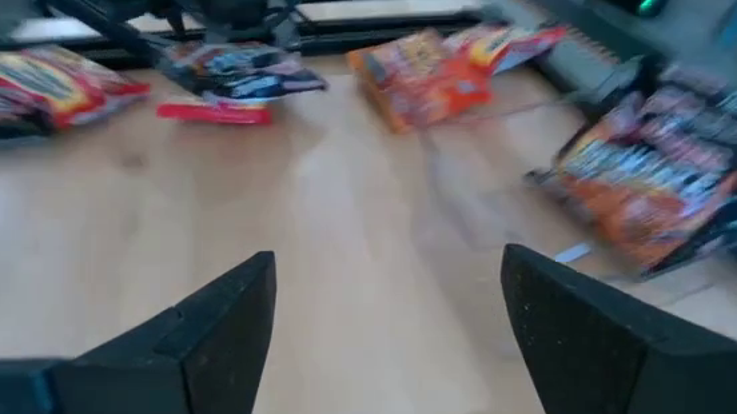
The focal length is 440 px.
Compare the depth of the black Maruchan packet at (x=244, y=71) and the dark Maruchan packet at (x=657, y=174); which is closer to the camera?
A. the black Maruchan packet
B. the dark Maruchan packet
B

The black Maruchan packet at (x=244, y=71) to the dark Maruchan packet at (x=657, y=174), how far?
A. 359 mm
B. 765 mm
A

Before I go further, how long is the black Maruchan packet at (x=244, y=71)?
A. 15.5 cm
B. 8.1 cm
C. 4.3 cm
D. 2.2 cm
A

